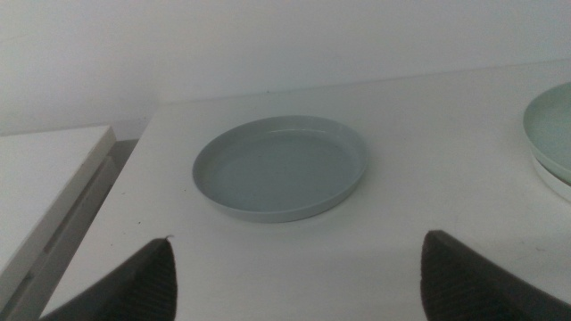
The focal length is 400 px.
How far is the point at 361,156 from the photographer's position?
0.420 m

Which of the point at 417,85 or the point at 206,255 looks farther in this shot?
the point at 417,85

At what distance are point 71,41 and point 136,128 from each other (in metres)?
0.151

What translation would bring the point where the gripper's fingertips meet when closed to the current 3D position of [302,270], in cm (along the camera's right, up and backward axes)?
(0.9, -5.5, -19.6)

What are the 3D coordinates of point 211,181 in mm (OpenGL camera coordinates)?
(-78, -22, -428)

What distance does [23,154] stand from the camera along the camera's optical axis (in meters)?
0.527

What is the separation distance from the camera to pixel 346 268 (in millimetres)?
313

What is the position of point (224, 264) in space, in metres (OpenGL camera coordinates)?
(-0.050, -0.085, -0.331)

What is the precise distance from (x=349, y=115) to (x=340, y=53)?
11.0cm

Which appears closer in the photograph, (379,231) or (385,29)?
(379,231)

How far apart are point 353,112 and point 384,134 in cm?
6.7

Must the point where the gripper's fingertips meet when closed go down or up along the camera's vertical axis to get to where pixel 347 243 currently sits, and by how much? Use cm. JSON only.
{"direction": "down", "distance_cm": 3.8}

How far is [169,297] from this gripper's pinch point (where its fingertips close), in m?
0.037

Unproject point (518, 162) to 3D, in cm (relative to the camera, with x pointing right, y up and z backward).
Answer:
(22.9, -0.2, -39.9)

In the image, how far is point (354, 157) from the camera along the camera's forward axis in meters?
0.430

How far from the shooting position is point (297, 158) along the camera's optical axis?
44.8 centimetres

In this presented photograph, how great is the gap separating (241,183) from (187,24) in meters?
0.261

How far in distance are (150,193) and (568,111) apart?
469 millimetres

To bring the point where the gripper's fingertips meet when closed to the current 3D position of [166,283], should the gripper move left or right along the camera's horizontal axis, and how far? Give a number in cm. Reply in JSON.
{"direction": "left", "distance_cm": 3.6}

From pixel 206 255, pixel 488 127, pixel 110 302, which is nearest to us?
pixel 110 302

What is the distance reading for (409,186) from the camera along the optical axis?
0.387 m

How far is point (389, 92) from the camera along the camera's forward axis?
0.566 meters

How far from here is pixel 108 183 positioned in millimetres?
543

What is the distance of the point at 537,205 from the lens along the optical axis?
1.138 feet

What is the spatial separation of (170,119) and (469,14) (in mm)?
436

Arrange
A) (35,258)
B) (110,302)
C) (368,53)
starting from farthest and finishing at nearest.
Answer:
(368,53)
(35,258)
(110,302)

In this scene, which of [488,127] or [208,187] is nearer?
[208,187]
